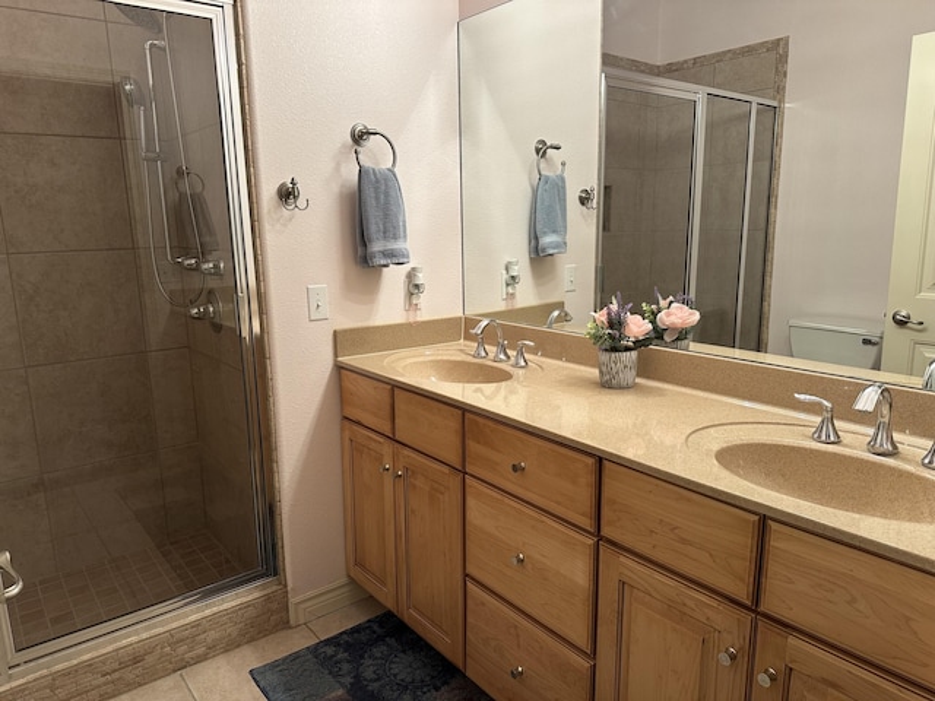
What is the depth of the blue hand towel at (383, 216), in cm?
215.0
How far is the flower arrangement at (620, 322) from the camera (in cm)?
182.0
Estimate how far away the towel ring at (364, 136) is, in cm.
214.1
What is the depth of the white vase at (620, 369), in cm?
183.2
